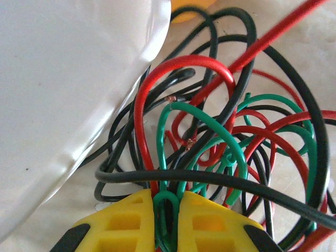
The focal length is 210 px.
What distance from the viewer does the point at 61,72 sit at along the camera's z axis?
13.9 centimetres

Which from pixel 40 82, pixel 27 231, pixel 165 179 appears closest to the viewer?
pixel 165 179

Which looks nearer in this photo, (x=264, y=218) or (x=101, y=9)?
(x=264, y=218)

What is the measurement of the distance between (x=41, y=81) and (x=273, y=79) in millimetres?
174

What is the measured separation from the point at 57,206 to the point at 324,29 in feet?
0.874

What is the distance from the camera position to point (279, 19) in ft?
0.615

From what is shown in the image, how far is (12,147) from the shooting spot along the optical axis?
4.86 inches

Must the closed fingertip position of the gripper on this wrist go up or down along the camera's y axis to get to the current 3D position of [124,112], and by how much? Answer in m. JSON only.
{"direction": "up", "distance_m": 0.045}

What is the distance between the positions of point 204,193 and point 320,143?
0.212ft

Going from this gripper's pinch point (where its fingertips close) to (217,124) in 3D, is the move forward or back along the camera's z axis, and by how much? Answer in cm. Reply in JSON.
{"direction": "back", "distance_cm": 2.1}

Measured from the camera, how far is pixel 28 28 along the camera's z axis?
0.467ft

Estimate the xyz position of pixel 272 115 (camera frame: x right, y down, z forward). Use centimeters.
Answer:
(8.4, -0.9, 15.9)

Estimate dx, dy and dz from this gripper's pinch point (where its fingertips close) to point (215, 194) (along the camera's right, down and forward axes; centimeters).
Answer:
(2.9, 0.5, 2.8)

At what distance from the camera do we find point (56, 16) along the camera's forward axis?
0.484ft

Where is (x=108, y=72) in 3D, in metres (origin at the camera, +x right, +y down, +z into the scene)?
(-0.040, -0.039, 0.146)

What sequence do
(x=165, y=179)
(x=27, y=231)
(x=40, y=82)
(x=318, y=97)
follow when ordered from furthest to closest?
1. (x=318, y=97)
2. (x=40, y=82)
3. (x=27, y=231)
4. (x=165, y=179)

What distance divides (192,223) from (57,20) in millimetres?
160

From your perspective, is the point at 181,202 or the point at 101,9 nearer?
the point at 181,202

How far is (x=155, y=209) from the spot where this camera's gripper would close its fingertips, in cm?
1.4

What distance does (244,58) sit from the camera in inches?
2.82

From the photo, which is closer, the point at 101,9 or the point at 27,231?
the point at 27,231

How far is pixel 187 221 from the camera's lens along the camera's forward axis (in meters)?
0.066

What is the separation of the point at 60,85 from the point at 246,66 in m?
0.118

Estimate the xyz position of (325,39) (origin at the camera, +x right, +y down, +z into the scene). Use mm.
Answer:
(150, -83, 191)

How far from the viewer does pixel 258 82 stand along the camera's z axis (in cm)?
16.6

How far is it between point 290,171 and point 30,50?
7.97 inches

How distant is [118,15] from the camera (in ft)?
0.505
